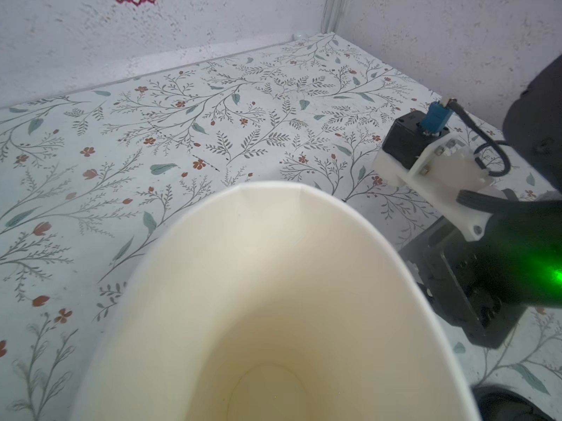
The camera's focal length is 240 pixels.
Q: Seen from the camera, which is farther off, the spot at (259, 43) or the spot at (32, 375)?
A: Between the spot at (259, 43) and the spot at (32, 375), the one lying at greater depth is the spot at (259, 43).
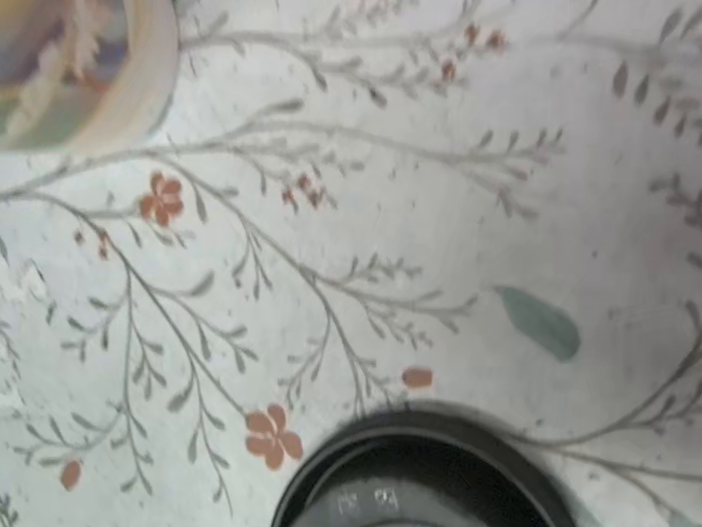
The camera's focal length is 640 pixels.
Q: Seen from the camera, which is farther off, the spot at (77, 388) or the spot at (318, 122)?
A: Between the spot at (77, 388) and the spot at (318, 122), the one lying at greater depth is the spot at (77, 388).
